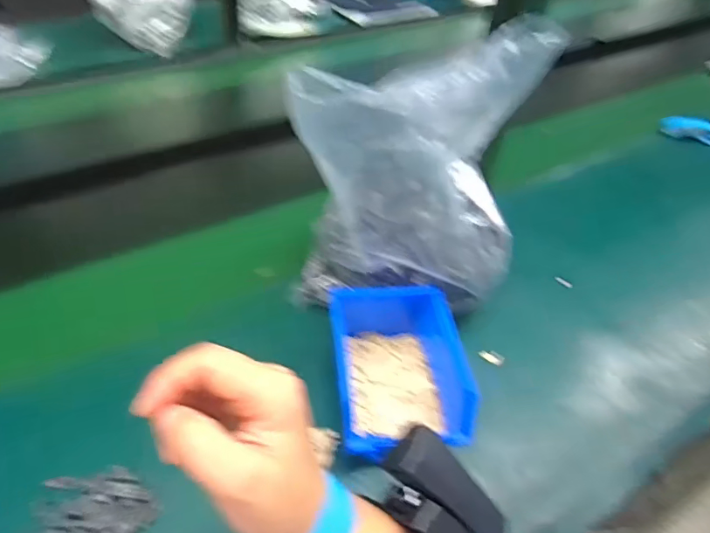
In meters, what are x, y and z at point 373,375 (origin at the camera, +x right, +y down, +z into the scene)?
(0.017, 0.105, 0.485)

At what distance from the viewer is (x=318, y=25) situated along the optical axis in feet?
4.042

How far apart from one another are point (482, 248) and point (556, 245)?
0.244 metres

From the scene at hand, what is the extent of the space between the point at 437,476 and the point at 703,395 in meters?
0.418

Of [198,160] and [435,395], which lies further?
[198,160]

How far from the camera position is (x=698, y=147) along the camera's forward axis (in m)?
0.882

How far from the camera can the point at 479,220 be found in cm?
49.4

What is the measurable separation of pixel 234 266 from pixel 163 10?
2.098 ft

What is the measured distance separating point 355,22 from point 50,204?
31.41 inches

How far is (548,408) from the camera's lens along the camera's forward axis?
0.517 m

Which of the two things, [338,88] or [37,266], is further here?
[37,266]

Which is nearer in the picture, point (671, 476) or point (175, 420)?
point (175, 420)

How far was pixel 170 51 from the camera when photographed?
0.988m

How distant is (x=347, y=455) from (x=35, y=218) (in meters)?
0.747

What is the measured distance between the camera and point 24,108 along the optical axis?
998 mm

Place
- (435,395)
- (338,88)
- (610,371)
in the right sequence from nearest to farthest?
(338,88) → (435,395) → (610,371)

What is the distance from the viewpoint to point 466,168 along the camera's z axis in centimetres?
51.2

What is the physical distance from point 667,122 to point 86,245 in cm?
105.2

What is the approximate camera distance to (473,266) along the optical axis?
0.479 m

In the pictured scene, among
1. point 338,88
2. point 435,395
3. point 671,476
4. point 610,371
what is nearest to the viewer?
point 338,88

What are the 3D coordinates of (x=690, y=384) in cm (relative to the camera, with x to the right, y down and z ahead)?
(34.6, 12.3, 54.5)

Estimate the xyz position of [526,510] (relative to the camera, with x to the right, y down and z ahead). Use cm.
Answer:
(14.0, 20.2, 42.4)

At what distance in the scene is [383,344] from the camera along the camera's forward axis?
0.514m
